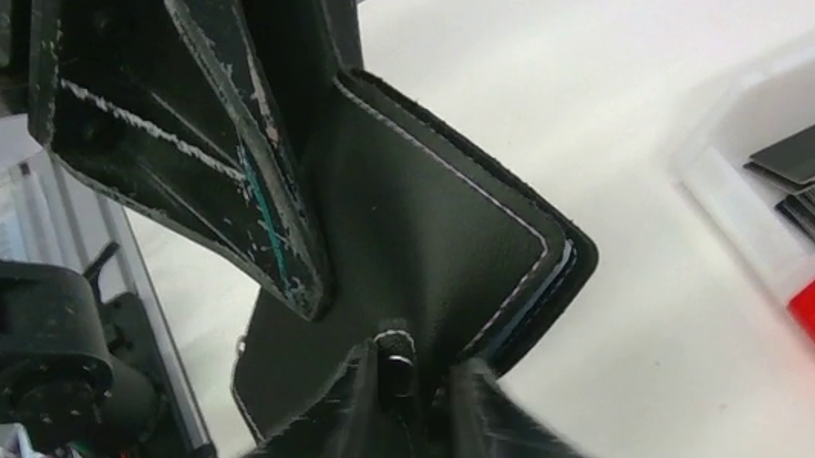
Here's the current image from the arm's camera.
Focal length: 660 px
Q: What's the along-axis gap between the gripper tips and the black card holder at pixel 464,264? (Unit: cm) A rough figure will do. Reply in plain English.
A: Approx. 1 centimetre.
Q: Gripper needs to go left or right to reach the black card holder at pixel 464,264? Reply in plain English.
A: The black card holder at pixel 464,264? right.
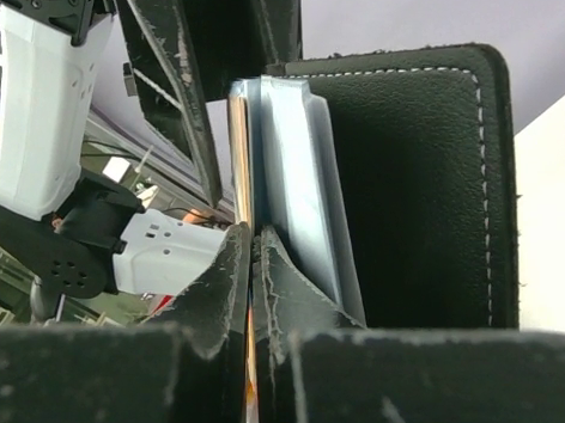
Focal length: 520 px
Q: What's the along-axis gap between the gripper tips and the black leather at pixel 419,100? (Unit: cm) A rough figure will do. Reply in plain English.
A: Approx. 1 centimetre.
Q: Gripper needs to go left or right to reach the black leather at pixel 419,100? Reply in plain English.
A: The black leather at pixel 419,100? right.
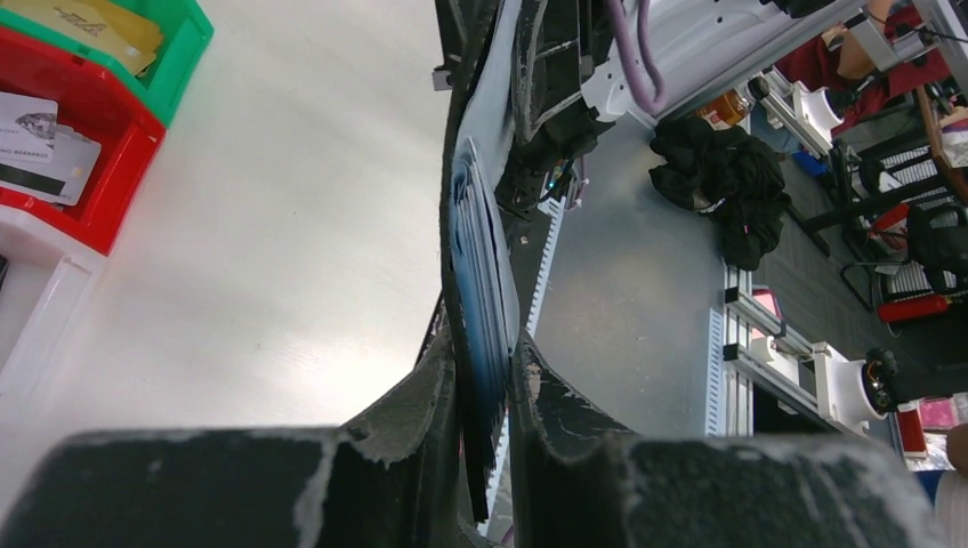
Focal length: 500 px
Q: What's the along-axis gap between the gripper tips and the green bin at pixel 166,67? (Unit: cm) A rough figure will do. Reply in plain English.
A: Approx. 32 centimetres.
Q: Gripper needs to go left or right to reach the green bin at pixel 166,67? Reply in plain English.
A: The green bin at pixel 166,67? left.
